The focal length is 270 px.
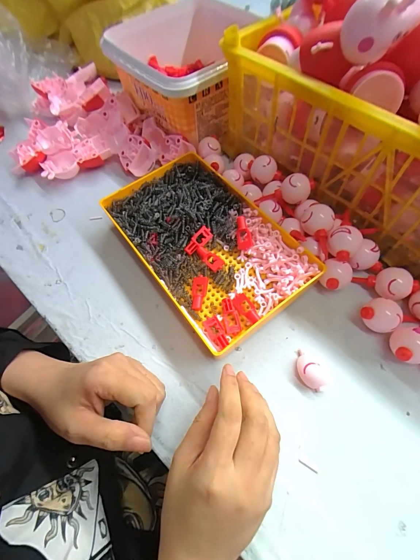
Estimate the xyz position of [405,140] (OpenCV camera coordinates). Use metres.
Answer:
(0.168, -0.120, 0.229)

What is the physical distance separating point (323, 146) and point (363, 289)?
0.552 ft

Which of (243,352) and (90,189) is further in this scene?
(90,189)

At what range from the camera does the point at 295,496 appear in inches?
8.86

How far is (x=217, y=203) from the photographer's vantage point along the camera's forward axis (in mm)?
331

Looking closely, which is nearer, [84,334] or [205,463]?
[205,463]

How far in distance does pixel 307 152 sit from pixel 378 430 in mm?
300

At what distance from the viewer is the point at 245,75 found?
32.4cm

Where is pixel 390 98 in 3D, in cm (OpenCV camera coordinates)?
(17.1, -17.1, 25.2)

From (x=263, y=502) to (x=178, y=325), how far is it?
0.171 m

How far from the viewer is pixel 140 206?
0.341 metres

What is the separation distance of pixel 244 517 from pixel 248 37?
1.555ft

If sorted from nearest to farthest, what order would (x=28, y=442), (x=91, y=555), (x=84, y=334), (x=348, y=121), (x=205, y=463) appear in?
1. (x=205, y=463)
2. (x=91, y=555)
3. (x=28, y=442)
4. (x=348, y=121)
5. (x=84, y=334)

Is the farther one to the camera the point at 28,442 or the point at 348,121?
the point at 348,121

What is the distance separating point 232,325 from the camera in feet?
0.923

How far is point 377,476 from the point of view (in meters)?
0.228

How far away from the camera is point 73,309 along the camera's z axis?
0.316m

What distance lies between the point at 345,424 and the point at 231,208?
0.257 m

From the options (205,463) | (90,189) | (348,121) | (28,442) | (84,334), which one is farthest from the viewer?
(90,189)

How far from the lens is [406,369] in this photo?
26.4 centimetres

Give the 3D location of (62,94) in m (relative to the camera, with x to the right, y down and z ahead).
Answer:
(-0.258, -0.325, 0.468)

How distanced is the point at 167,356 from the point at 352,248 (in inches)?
8.94

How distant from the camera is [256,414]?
0.198 meters
